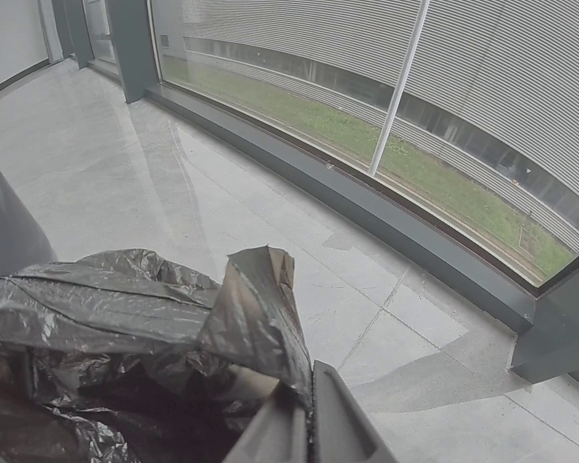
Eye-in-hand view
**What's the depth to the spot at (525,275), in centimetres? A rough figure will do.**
33

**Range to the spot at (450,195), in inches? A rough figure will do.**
15

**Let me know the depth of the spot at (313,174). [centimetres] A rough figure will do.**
49

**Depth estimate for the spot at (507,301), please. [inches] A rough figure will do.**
12

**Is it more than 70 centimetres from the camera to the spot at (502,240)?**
No

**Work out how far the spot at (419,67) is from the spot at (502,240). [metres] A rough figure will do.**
0.32

